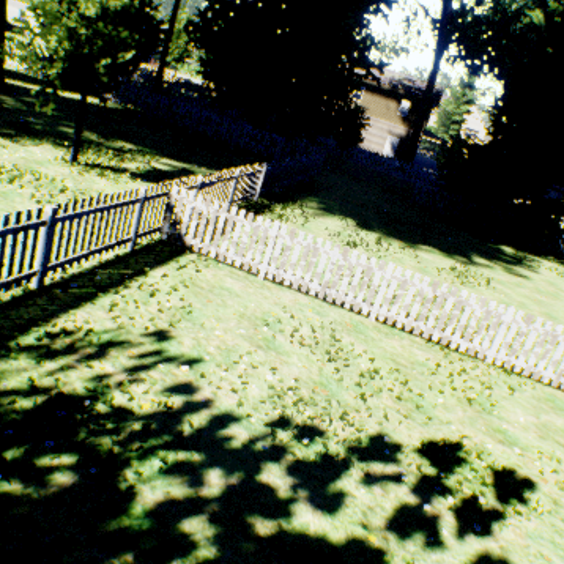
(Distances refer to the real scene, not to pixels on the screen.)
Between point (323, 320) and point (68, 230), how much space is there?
15.5 ft

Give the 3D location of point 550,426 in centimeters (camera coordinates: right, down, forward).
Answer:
(463, 246, 843)

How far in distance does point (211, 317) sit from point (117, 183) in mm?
7328

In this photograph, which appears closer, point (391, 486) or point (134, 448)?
point (134, 448)

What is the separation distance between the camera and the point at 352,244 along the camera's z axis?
15.6 m

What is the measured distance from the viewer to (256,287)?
1044 cm

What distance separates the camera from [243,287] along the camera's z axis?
33.7ft

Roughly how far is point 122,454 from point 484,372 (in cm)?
681

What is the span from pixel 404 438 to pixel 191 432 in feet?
9.56

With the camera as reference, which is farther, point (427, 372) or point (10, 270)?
point (427, 372)

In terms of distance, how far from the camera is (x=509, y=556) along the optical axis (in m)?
5.55

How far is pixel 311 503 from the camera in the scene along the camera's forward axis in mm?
5563

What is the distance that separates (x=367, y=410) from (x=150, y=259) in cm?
533

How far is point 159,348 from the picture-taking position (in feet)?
24.6

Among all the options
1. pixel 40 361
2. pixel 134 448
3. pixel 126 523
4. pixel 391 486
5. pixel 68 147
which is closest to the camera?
pixel 126 523

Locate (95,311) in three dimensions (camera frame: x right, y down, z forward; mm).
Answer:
(-2758, 405, 7973)

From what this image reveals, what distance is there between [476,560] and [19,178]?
12.2 meters

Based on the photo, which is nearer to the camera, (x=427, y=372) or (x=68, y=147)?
(x=427, y=372)

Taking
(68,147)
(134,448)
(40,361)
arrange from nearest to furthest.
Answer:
(134,448) → (40,361) → (68,147)

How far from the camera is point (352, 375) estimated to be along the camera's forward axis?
8226 mm

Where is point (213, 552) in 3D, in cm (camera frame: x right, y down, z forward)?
(-58, 238, 477)

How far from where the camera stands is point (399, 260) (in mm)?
15435

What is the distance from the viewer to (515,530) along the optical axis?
234 inches
